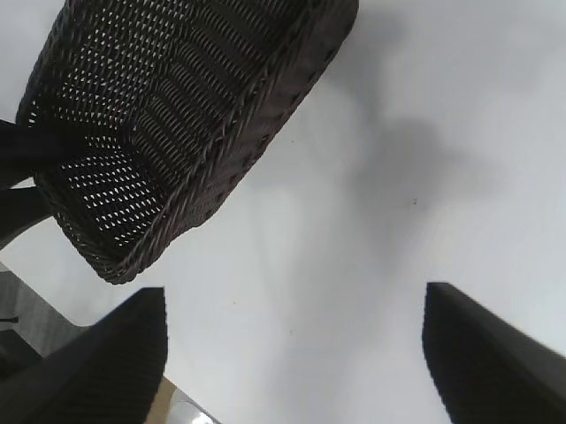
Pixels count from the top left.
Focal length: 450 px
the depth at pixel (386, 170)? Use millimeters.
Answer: Estimated at 308 millimeters.
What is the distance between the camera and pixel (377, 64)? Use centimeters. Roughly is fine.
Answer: About 32 centimeters from the camera.
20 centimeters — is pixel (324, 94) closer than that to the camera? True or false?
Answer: False
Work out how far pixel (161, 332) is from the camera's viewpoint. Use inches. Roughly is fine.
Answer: Around 5 inches.
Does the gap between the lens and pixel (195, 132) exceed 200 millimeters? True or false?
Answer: True
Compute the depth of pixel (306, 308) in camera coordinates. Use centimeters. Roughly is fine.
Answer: Somewhere near 33 centimeters.
